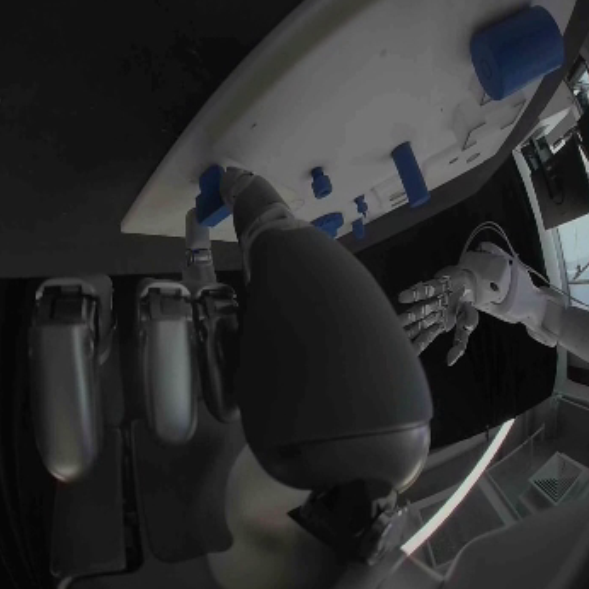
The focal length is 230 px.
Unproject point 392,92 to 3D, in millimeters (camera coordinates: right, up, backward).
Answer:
(57, 82, -99)

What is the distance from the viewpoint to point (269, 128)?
9.7 centimetres

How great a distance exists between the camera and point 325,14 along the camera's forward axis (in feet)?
0.203

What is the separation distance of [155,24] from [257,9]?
0.131 ft

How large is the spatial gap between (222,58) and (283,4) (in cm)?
3.3

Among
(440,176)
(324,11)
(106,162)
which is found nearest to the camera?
(324,11)

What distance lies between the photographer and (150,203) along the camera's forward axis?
0.436 ft

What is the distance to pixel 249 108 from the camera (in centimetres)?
8.2

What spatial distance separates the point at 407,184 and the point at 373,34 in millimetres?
107

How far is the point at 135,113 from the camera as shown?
75 mm

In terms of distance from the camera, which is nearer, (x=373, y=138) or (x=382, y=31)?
(x=382, y=31)

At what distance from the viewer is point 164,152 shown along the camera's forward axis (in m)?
0.106

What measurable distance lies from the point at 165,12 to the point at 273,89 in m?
0.049

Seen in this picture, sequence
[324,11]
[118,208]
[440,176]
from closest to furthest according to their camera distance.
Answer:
[324,11] < [118,208] < [440,176]

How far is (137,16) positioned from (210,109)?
50mm

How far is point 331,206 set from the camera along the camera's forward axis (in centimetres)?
27.5

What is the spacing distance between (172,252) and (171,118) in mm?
175

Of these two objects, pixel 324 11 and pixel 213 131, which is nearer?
pixel 324 11

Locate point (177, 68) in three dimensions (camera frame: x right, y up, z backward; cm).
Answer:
(-4.6, 7.6, -6.7)

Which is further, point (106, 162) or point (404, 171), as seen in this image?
point (404, 171)

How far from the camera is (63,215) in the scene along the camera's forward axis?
4.07 inches

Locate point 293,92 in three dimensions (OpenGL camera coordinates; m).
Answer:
(0.002, 0.067, -0.082)

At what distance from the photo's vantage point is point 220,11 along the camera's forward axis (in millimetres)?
54
